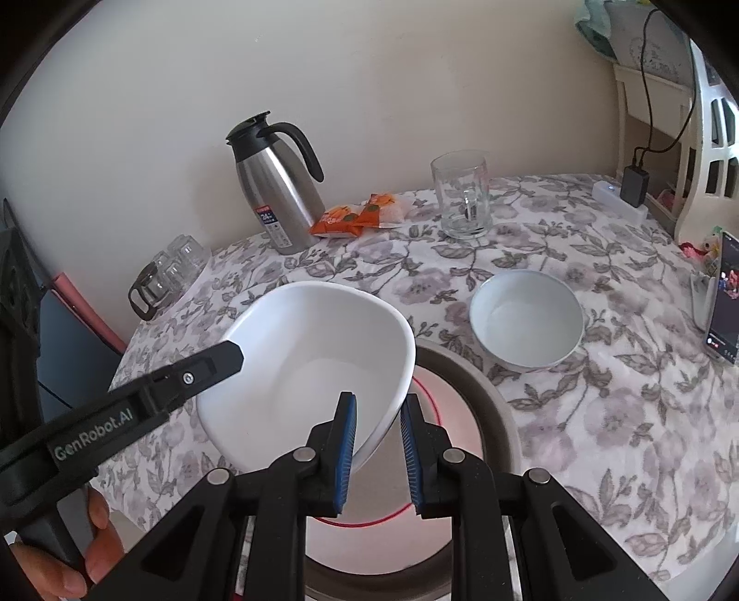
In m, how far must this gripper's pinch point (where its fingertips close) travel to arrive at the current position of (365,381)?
0.028

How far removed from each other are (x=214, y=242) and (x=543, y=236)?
794 millimetres

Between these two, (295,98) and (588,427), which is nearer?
(588,427)

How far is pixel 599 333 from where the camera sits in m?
0.242

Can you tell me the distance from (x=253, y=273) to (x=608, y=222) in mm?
670

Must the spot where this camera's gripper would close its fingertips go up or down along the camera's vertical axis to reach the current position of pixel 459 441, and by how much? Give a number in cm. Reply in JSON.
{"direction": "down", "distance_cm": 4.6}

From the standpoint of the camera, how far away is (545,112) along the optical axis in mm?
377

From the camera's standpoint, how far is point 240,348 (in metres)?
0.144

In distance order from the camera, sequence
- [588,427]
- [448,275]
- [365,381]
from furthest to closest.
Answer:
[448,275], [588,427], [365,381]

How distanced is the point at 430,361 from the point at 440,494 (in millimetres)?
167

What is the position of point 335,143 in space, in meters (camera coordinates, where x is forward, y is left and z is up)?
(0.495, 0.080, 0.376)

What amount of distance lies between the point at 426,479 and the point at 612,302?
1.117ft

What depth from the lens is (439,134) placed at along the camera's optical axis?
0.465m

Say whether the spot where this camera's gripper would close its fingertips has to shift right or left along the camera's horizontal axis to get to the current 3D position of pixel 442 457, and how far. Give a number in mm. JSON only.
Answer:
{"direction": "right", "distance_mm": 19}

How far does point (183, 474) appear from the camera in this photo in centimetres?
29.3

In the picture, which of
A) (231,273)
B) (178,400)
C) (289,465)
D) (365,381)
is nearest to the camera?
(289,465)

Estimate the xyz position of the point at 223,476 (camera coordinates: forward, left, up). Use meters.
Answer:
(0.064, 0.043, -0.043)

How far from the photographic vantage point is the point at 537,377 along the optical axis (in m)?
0.246

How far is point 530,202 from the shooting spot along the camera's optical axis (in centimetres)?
41.2

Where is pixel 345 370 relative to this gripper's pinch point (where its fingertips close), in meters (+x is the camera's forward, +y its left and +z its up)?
(0.034, 0.018, 0.011)

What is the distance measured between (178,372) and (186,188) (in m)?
0.723

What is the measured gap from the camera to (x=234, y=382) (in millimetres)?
149

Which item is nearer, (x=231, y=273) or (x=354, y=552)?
(x=354, y=552)

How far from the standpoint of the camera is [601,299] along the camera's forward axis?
265mm

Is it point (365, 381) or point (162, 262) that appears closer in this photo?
point (365, 381)

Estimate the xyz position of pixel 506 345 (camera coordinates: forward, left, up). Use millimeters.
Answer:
(259, -130, -19)

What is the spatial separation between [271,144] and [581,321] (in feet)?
1.668
